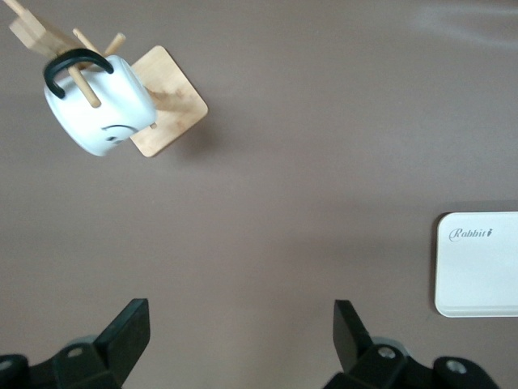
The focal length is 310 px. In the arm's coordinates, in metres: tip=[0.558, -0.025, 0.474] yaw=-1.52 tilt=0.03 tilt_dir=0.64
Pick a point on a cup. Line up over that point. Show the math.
Cup: at (99, 114)
Where the gripper would land: (260, 212)
Error right in the image ≈ -0.161 m
Error up in the image ≈ 0.141 m
Image right, in the arm's axes = (cos(yaw), sin(yaw)) = (cos(-1.52), sin(-1.52)) = (0.051, -0.999)
Image up, in the arm's axes = (-sin(yaw), cos(yaw)) = (0.999, 0.051)
Move = error right · image right + error up · image up = -0.161 · (0.051, -0.999) + 0.141 · (0.999, 0.051) = (0.133, 0.168) m
Goal = tip + move = (0.558, -0.025) + (0.133, 0.168) = (0.691, 0.143) m
Length of the move = √(0.133² + 0.168²) = 0.214 m
Lined up already (within 0.02 m)? 0.214 ≥ 0.02, so no
